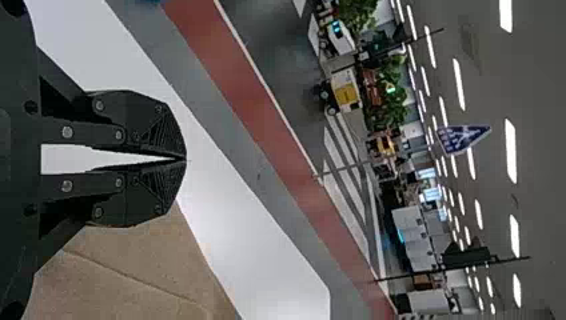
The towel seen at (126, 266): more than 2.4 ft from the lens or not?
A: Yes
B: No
B: No
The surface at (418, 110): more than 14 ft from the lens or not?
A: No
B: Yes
B: Yes
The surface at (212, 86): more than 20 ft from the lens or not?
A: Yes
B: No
B: No
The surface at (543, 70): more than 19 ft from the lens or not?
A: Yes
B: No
B: No
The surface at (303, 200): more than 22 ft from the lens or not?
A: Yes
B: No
B: No
